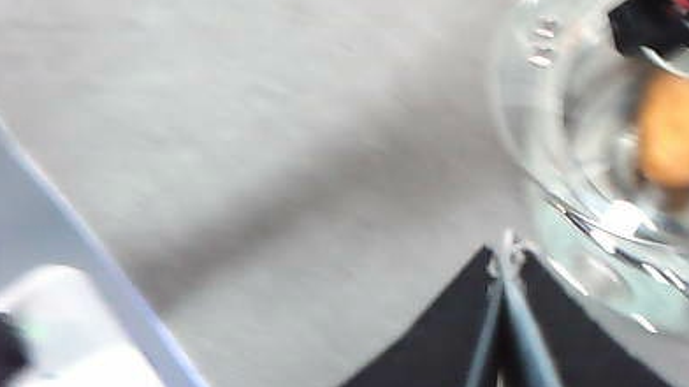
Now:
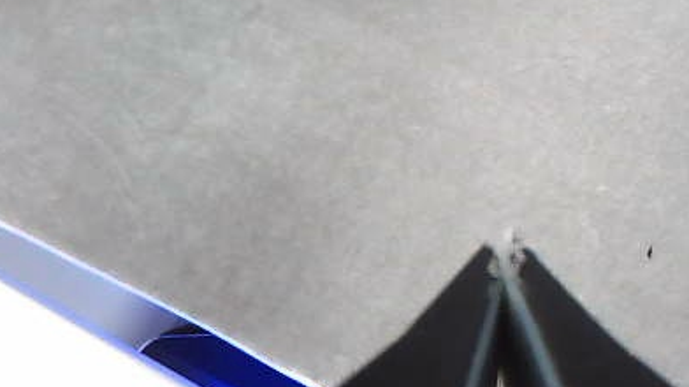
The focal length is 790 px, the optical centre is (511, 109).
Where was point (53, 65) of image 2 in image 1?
[341, 338]
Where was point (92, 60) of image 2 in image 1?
[369, 342]
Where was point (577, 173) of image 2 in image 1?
out of view
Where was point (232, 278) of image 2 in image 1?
out of view
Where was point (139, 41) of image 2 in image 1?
hidden
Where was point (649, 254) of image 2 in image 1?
out of view
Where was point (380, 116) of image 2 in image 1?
out of view
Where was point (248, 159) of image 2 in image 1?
out of view
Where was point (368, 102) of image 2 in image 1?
out of view
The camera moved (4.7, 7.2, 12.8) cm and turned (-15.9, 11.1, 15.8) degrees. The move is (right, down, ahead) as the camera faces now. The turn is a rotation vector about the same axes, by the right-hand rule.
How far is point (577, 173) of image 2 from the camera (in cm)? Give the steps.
In image 1: out of view, so can't triangulate
Depth by eye ≈ 42.3 cm
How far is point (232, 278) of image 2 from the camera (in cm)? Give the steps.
In image 1: out of view, so can't triangulate
Depth by eye ≈ 40.3 cm
